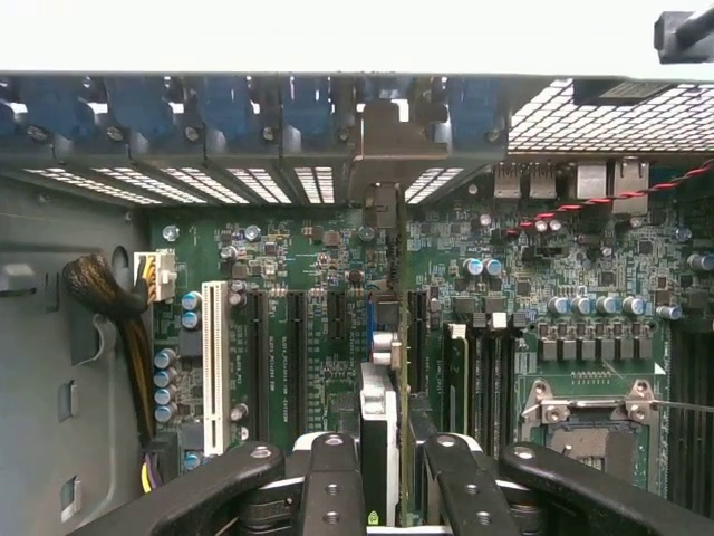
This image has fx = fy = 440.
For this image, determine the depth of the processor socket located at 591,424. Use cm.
23.2

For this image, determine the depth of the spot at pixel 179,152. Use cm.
11.8

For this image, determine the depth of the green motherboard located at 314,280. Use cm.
22.8

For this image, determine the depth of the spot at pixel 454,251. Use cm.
23.0

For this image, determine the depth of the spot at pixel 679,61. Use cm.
8.1

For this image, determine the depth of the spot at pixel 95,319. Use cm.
17.6

